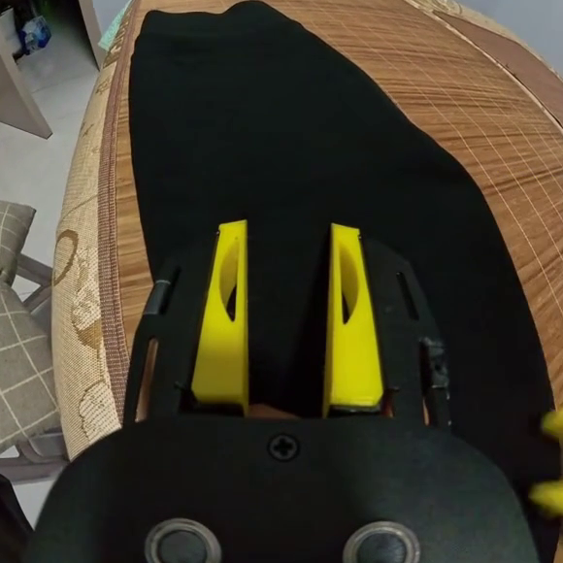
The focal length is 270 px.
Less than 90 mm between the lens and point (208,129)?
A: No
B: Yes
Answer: A
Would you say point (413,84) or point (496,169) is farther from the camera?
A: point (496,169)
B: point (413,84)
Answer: B
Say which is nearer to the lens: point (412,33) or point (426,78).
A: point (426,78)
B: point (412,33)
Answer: A
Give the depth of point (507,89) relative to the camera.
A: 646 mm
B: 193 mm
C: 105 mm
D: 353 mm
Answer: D
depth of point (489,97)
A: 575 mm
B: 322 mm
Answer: B
